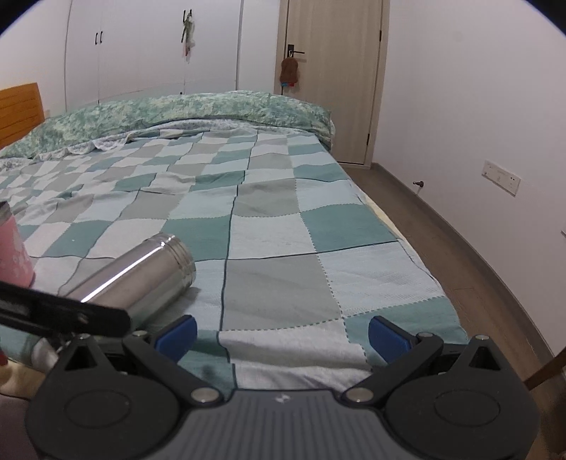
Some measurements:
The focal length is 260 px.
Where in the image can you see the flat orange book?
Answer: No flat orange book in view
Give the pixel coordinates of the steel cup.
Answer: (142, 280)
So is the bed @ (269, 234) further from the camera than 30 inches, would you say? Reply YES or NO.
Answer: NO
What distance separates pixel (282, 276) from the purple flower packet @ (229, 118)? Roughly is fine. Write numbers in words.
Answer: No purple flower packet in this image
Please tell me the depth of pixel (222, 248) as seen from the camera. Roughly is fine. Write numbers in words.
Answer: Twelve inches
